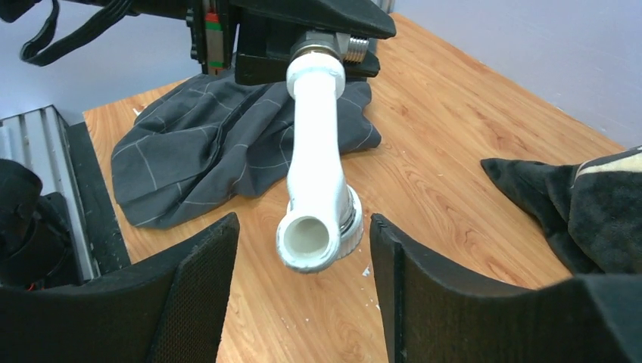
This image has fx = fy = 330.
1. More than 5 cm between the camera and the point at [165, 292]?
yes
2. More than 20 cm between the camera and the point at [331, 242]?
no
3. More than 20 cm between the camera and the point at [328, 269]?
yes
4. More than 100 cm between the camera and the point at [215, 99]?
no
